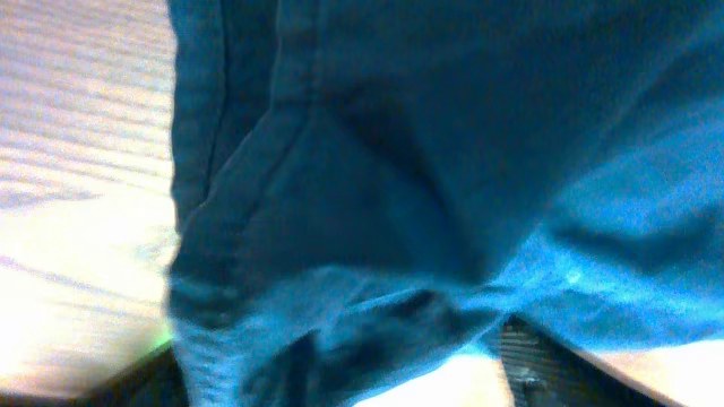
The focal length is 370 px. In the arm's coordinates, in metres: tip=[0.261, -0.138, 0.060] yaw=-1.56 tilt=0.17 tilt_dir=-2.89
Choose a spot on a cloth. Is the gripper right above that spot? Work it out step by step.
Cloth: pixel (518, 100)
Going straight down, the gripper lands at: (356, 184)
Gap right in the picture ≈ 0.051 m
Gap up in the picture ≈ 0.042 m
Picture right, in the arm's axes = (cos(yaw), sin(yaw)) = (cos(-1.56), sin(-1.56)) = (0.011, -1.000)
Picture up, in the arm's axes = (-sin(yaw), cos(yaw)) = (1.000, 0.011)
Move = gap right × picture right + gap up × picture up = 0.051 × (0.011, -1.000) + 0.042 × (1.000, 0.011) = (0.043, -0.051) m
Target = tip + move = (0.261, -0.138) + (0.043, -0.051) = (0.304, -0.189) m
Length of the move = √(0.043² + (-0.051)²) = 0.067 m
Lined up (within 0.02 m)? 0.067 ≥ 0.02, so no
